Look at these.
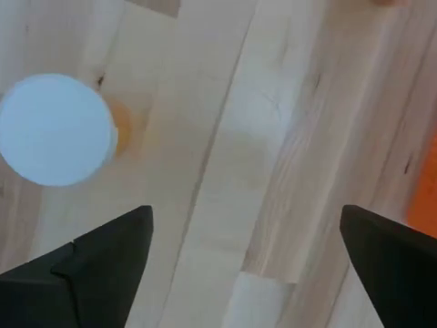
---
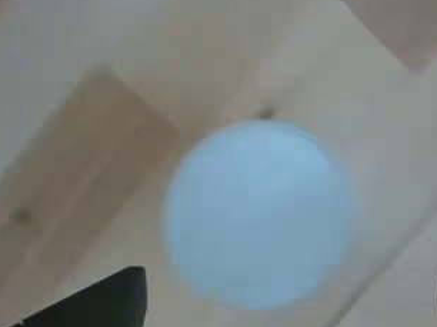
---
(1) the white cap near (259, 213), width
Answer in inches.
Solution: Maybe 1.7 in.
